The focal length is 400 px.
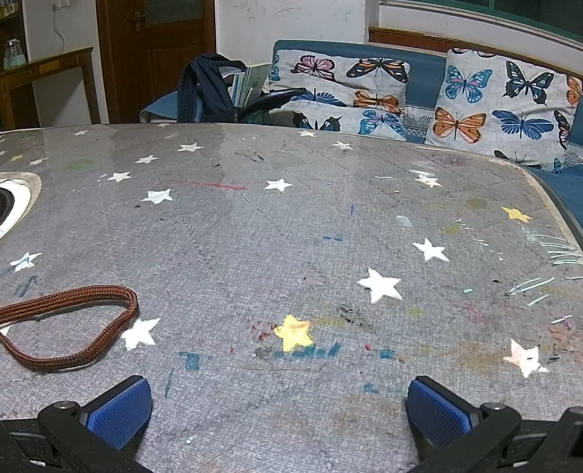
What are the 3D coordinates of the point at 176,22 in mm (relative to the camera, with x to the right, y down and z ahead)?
(-714, -1404, 2198)

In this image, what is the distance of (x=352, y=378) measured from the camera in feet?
0.53

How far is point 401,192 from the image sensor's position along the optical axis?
33.3cm

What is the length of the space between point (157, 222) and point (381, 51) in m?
1.64

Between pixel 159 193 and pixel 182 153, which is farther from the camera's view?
pixel 182 153

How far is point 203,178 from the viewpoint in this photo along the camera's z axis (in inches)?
13.91

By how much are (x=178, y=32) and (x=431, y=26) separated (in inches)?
61.56

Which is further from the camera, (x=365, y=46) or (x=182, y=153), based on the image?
(x=365, y=46)

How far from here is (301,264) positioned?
0.774 ft

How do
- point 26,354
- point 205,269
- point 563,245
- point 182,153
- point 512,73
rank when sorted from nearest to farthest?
point 26,354
point 205,269
point 563,245
point 182,153
point 512,73

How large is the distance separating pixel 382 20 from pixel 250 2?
828 mm

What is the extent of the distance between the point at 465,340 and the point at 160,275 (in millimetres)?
175

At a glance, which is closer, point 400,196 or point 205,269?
point 205,269

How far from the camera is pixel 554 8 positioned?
178.9 cm

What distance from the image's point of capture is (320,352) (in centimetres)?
17.6

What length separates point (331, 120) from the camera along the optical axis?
1.55 metres

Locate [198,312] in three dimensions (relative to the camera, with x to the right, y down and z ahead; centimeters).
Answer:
(-4.8, 3.9, 19.9)

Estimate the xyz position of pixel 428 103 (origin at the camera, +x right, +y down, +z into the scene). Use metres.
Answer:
(0.600, -0.601, 1.600)

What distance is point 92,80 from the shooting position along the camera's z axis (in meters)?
2.29

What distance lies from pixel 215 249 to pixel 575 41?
2.72 metres

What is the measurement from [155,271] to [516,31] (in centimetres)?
257.6

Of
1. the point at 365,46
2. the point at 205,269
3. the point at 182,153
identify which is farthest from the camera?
the point at 365,46

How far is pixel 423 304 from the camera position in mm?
206
